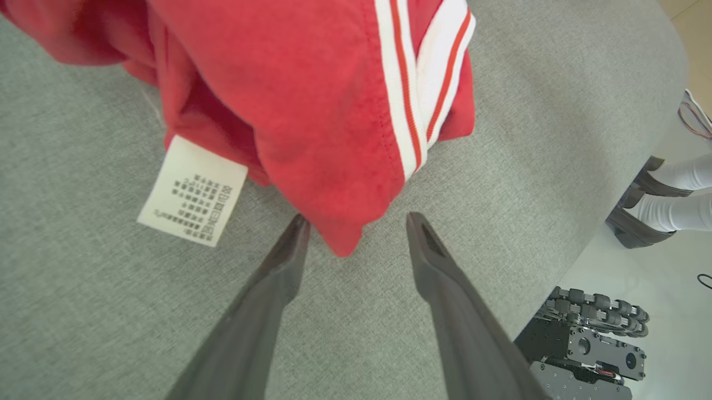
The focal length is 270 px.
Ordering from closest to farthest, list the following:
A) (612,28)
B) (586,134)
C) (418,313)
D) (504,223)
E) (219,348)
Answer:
(219,348) → (418,313) → (504,223) → (586,134) → (612,28)

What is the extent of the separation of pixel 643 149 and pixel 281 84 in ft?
0.982

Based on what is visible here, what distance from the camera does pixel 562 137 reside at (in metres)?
0.195

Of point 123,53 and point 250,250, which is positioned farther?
point 250,250

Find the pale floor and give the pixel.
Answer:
(678, 289)

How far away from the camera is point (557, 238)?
17.5 cm

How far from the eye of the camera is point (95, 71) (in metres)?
0.124

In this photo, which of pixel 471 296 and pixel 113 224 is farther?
pixel 113 224

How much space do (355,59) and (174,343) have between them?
12.6cm

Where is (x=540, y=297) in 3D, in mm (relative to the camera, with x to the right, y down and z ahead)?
(113, 65, 163)

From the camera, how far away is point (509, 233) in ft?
0.540

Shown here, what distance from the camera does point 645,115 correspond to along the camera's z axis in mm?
226

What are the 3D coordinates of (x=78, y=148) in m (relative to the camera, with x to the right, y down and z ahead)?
(-0.120, -0.019, 0.113)

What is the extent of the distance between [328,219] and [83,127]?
0.400ft

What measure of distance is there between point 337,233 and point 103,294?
0.320ft

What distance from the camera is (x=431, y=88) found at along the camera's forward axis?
114 mm

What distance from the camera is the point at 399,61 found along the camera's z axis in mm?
88

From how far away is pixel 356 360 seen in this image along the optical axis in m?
0.126

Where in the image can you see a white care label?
[192,192]
